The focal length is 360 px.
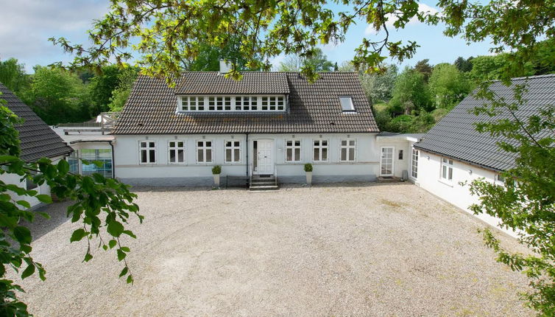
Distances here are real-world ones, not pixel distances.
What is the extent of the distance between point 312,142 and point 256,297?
1296 cm

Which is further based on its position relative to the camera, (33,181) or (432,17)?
(432,17)

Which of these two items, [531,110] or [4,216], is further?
[531,110]

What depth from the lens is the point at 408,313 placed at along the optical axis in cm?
743

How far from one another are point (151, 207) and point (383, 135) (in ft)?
44.9

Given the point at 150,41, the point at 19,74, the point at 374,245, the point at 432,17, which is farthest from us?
the point at 19,74

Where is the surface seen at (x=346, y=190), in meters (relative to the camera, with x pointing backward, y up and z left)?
(-18.52, -1.66, -3.56)

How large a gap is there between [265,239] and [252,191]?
22.4ft

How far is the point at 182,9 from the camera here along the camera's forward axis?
18.6 ft

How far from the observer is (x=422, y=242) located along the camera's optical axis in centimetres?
1130

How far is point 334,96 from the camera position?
22.0 m

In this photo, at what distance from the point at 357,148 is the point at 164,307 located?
15019 mm

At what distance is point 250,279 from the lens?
891 cm

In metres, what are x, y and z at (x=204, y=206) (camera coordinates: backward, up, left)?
(-15.70, -2.12, 3.18)

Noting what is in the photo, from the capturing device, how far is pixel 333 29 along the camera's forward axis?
211 inches

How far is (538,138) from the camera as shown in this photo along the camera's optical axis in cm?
1120

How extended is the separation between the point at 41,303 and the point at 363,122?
17.0m

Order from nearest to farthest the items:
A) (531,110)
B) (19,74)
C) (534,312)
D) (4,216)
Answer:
(4,216) < (534,312) < (531,110) < (19,74)

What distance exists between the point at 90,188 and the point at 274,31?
4.90 m

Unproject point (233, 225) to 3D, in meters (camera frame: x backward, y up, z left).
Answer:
(-13.17, -2.45, 1.61)

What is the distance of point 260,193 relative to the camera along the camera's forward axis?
1802cm

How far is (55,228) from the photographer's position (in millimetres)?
12750

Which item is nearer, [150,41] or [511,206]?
[511,206]
